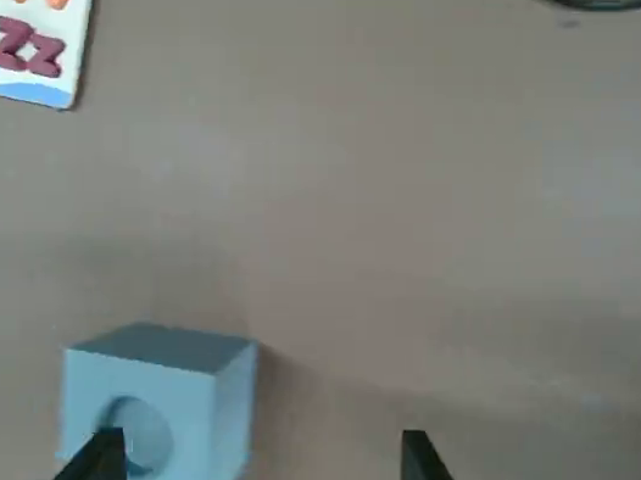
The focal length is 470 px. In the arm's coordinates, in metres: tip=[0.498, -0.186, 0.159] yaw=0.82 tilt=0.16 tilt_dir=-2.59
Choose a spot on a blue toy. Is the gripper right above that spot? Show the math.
Blue toy: pixel (176, 386)
Where the gripper would land: (320, 339)
Gap right in the image ~ -0.068 m
Gap up in the image ~ -0.013 m
Image right, in the arm's axes = (cos(yaw), sin(yaw)) = (cos(0.82), sin(0.82)) = (0.682, 0.731)
Image up, in the arm's axes = (-sin(yaw), cos(yaw)) = (-0.731, 0.682)
Move = gap right * image right + gap up * image up = -0.068 * (0.682, 0.731) + (-0.013) * (-0.731, 0.682) = (-0.037, -0.059) m
Goal = tip + move = (0.498, -0.186) + (-0.037, -0.059) = (0.461, -0.245) m
Distance to move = sqrt((-0.037)**2 + (-0.059)**2) = 0.070 m
Lined up (within 0.02 m)? 0.070 >= 0.02, so no
